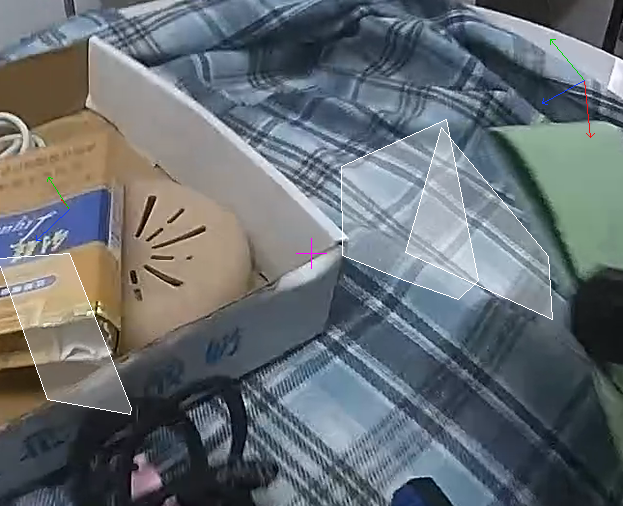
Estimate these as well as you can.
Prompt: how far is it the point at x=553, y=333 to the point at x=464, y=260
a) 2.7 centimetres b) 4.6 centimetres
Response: b

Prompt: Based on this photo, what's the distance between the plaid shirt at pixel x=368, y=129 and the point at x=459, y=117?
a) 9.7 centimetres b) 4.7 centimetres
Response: b

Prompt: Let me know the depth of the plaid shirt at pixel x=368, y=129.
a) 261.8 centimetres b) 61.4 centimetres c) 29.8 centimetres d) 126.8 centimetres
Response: c

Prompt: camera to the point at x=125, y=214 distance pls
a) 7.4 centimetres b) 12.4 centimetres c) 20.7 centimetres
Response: c

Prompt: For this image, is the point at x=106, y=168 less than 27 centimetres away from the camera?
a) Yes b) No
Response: a

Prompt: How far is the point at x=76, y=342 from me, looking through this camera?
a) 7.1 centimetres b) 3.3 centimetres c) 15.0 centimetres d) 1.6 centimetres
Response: c

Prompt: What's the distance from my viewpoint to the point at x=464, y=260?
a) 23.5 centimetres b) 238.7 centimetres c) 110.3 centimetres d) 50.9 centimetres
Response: a

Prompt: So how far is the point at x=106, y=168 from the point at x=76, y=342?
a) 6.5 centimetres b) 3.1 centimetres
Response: a

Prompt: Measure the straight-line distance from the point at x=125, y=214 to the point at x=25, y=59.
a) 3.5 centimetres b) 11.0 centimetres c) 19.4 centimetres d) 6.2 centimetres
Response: b

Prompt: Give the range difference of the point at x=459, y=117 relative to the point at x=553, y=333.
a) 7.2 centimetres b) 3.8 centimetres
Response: a

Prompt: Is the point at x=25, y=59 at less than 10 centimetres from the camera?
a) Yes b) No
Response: b

